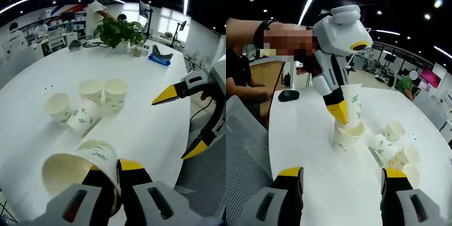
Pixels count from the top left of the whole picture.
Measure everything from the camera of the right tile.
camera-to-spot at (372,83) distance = 329.9 centimetres.
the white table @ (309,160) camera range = 22.4 centimetres.
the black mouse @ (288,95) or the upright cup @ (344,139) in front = The upright cup.
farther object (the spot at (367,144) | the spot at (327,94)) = The spot at (367,144).
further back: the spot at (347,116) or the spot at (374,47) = The spot at (374,47).
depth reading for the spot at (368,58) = 454.0 centimetres.
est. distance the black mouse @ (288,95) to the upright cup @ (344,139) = 32.4 centimetres.
